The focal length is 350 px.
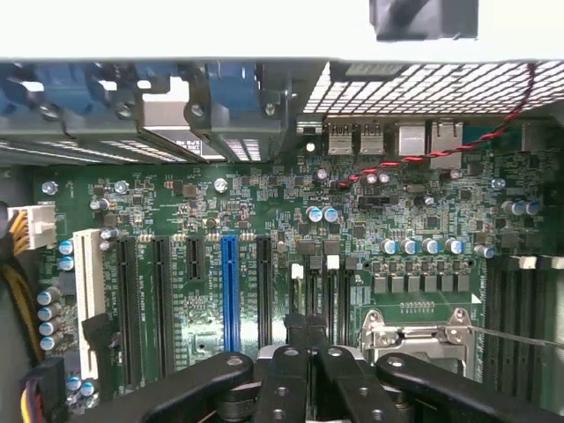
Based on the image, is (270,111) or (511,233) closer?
(270,111)

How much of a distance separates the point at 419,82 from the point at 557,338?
20.9cm

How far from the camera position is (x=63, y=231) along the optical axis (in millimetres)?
206

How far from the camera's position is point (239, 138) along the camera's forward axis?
11.2 cm

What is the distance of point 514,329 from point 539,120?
5.12 inches

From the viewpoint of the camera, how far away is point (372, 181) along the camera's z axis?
199 millimetres

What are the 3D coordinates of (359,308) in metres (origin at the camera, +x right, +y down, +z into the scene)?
(0.049, 0.058, 0.217)

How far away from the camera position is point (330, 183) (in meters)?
0.211

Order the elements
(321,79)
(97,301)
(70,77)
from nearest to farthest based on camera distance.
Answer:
(70,77) < (321,79) < (97,301)

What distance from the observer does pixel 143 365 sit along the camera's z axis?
8.44 inches

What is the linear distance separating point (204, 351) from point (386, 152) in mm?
163

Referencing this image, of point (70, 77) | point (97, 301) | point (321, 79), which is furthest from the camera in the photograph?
point (97, 301)

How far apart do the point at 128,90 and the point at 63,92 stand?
16 millimetres

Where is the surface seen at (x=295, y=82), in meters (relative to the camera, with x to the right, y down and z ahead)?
(0.005, -0.046, 0.120)

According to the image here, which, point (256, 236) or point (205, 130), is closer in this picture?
point (205, 130)

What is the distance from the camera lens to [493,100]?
14.9cm

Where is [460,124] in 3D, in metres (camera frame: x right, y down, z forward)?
(0.095, -0.048, 0.182)

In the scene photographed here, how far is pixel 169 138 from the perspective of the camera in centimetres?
12.1

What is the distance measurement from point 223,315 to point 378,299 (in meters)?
0.096

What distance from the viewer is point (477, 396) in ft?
0.272

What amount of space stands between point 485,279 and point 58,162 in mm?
265

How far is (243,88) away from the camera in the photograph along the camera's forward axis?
0.087m

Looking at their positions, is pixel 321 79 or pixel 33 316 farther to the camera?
pixel 33 316
